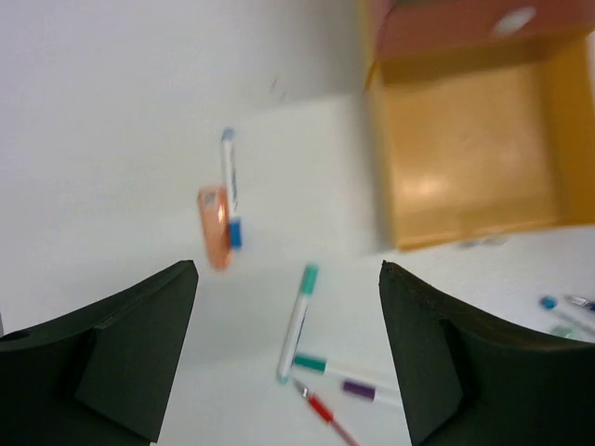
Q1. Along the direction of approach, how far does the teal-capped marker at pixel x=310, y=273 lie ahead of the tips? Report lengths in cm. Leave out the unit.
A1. 11.6

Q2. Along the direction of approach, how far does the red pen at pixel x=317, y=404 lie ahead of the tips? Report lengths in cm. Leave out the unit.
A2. 1.4

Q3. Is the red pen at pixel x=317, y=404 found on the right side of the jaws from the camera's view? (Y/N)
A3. Y

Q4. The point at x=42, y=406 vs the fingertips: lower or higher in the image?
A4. lower

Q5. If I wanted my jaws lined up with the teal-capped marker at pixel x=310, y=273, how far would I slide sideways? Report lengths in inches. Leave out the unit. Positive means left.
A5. -0.7

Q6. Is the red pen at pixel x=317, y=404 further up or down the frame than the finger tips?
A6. down

